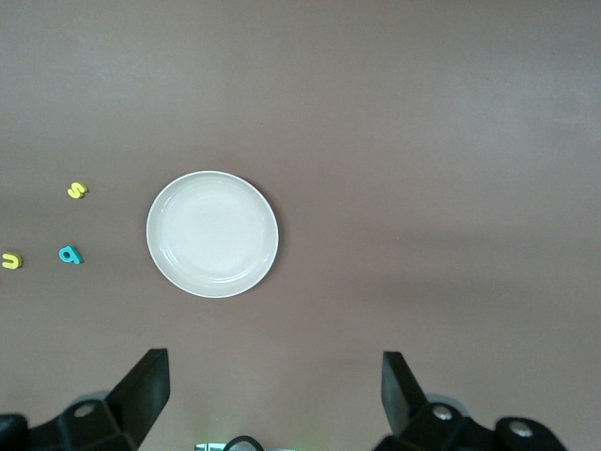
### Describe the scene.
An empty white plate sits on a plain greyish-brown surface, with three small letter-shaped pieces, two yellow and one blue, to its left. Two black gripper fingers reach in from the bottom corners. Between them, at the bottom edge, part of a dark curved object and something pale green can be seen.

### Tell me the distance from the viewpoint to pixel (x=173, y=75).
Estimated at 20.4 in.

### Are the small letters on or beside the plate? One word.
Beside

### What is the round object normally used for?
Serving food

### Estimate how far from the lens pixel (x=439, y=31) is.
Roughly 19.9 in.

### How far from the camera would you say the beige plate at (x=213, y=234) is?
Depth: 22.4 in.

